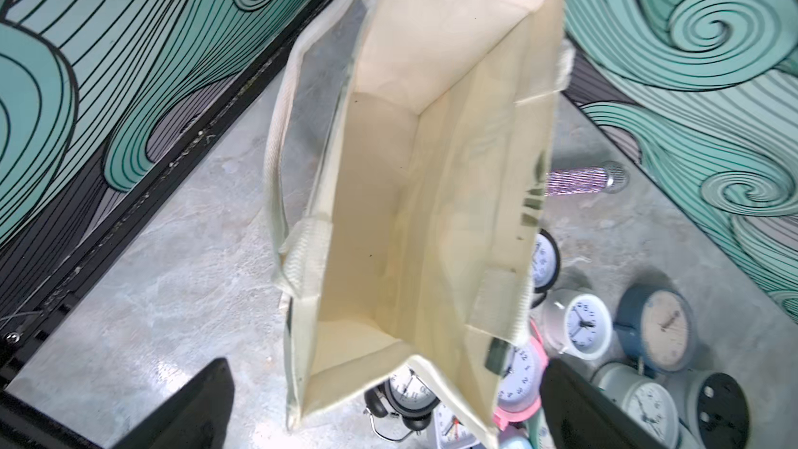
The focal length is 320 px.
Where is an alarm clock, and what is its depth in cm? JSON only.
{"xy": [656, 322], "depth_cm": 51.0}
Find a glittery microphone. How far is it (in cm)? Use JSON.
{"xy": [592, 179], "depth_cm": 50.1}
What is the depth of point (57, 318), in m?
0.34
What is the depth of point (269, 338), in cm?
37.8
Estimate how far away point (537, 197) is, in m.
0.20
